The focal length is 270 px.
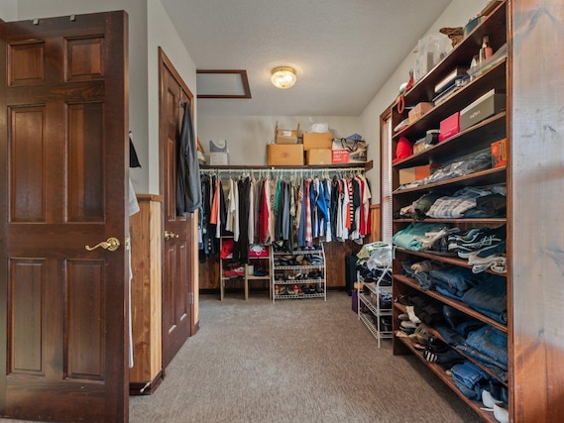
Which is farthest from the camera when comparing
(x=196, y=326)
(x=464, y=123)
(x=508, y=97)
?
(x=196, y=326)

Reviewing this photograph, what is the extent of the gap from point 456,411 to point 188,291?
6.78 feet

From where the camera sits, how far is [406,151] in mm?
1980

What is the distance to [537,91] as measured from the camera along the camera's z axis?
994 mm

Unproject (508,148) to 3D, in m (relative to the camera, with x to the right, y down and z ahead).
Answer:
(0.87, -0.24, 1.00)

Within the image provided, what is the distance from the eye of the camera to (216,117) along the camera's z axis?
391 cm

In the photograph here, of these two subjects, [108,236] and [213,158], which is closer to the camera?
[108,236]

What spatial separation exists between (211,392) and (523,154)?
198 centimetres

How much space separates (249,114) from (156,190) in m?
2.45

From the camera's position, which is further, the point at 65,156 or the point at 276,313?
the point at 276,313

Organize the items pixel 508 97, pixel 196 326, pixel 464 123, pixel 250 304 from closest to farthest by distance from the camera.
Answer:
pixel 508 97, pixel 464 123, pixel 196 326, pixel 250 304

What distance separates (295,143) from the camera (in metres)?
3.77

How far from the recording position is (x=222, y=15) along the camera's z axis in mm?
1970

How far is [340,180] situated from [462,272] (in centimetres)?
216

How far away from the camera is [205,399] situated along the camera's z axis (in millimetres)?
1563

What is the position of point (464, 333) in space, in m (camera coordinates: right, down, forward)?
(0.98, 0.65, 1.41)

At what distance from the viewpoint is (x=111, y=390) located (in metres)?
1.34

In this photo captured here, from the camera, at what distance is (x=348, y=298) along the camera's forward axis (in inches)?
137

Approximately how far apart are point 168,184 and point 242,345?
1432 millimetres

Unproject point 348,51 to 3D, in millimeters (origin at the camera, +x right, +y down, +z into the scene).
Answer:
(598, -1437, 2376)

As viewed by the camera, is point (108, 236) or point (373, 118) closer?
point (108, 236)

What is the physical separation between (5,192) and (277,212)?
7.97 ft

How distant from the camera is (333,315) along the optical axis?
2871mm
